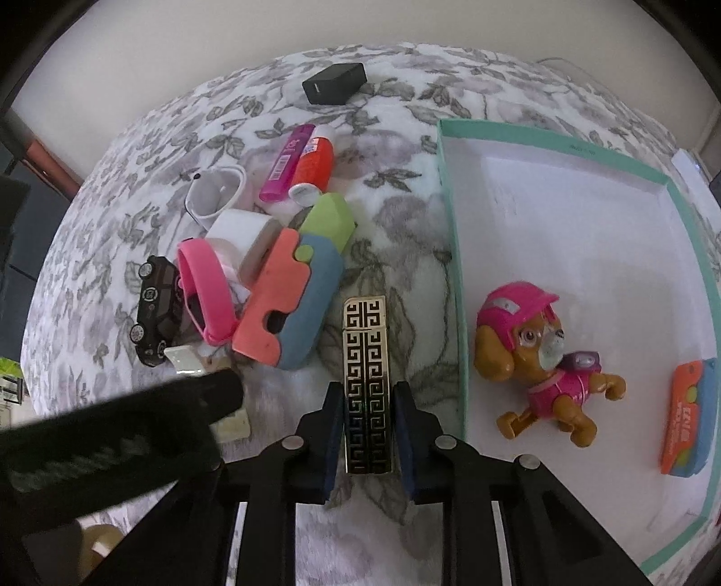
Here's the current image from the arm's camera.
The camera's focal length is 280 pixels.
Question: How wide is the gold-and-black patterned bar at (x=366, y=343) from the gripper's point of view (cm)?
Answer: About 2.0 centimetres

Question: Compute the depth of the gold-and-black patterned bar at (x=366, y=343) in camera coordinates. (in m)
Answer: About 0.123 metres

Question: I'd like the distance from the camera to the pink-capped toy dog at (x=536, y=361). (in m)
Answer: About 0.090 metres

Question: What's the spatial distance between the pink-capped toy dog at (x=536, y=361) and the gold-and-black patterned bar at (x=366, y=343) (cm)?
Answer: About 7.3 centimetres

